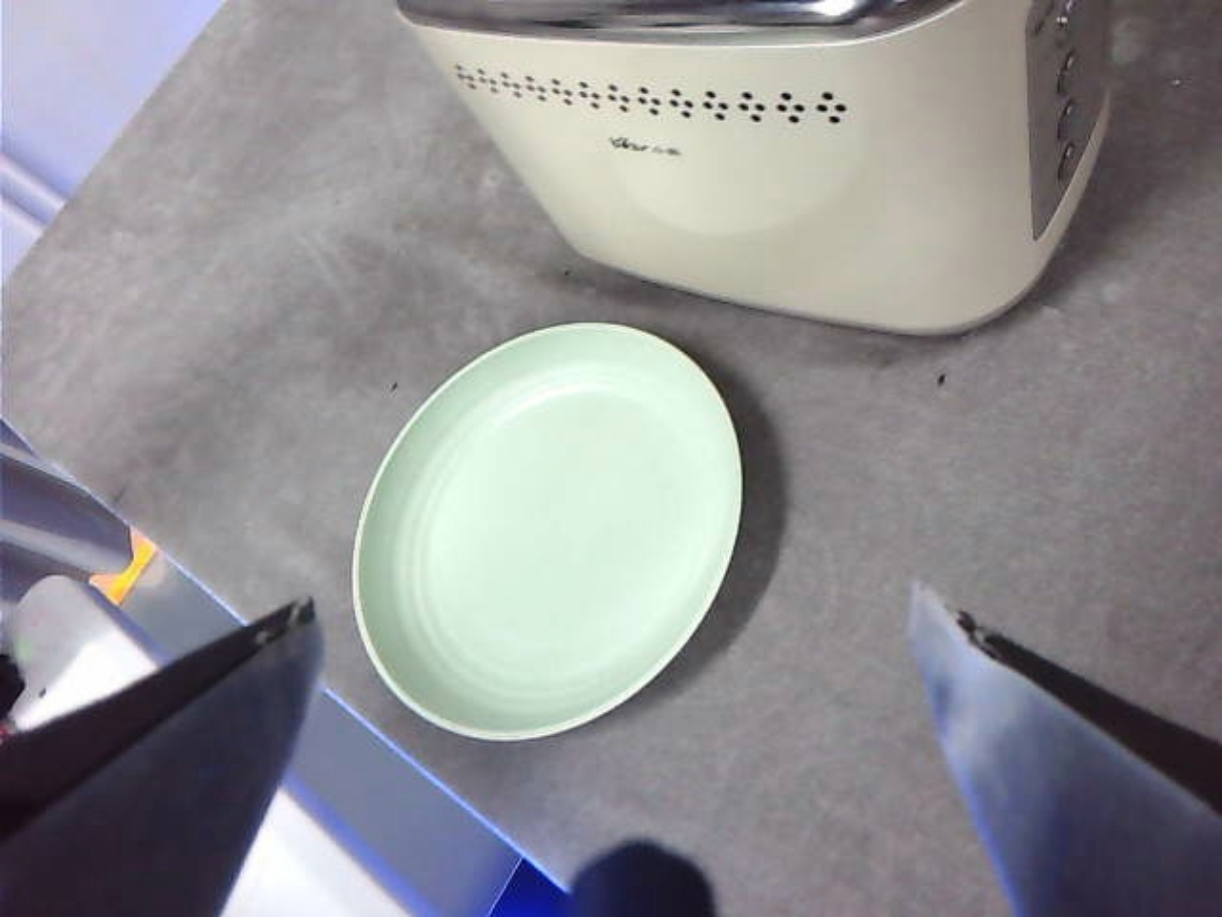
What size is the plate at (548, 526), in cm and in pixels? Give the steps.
True size ≈ 19.4 cm
Edges: (391, 687), (703, 375)
Size in the image = √((703 - 391)² + (687 - 375)²) = 441 px
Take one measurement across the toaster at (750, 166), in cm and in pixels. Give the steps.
True size ≈ 24.0 cm
Edges: (512, 166), (1093, 166)
Size in the image = 1093 - 512 = 581 px
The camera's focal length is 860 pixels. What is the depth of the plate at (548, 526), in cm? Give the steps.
Depth = focal length · true size / size in the image = 860 · 19.4 / 441 = 37.8 cm
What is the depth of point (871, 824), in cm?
30.3
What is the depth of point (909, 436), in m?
0.355
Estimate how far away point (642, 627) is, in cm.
35.9
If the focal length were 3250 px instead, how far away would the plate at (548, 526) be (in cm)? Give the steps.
Depth = focal length · true size / size in the image = 3250 · 19.4 / 441 = 143.0 cm
